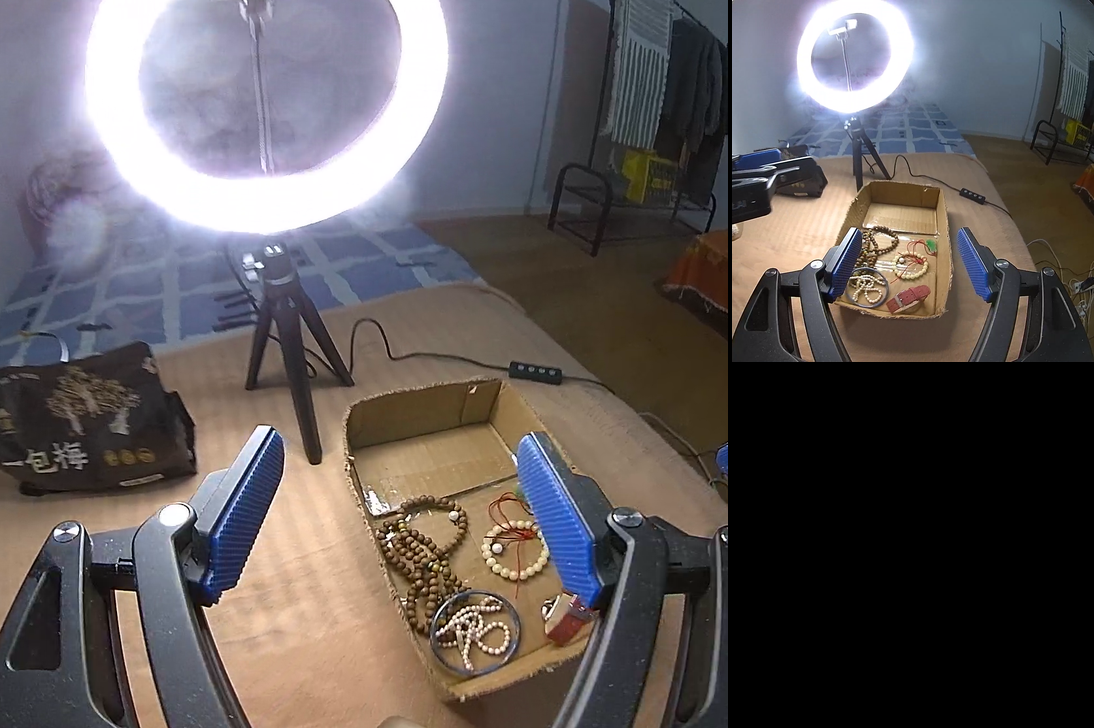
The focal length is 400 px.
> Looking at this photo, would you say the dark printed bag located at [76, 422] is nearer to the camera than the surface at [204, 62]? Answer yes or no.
No
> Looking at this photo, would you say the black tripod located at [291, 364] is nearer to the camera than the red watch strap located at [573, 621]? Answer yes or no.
No
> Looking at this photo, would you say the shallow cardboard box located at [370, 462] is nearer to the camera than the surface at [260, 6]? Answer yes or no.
No
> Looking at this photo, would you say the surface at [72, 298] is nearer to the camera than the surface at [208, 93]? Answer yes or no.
No
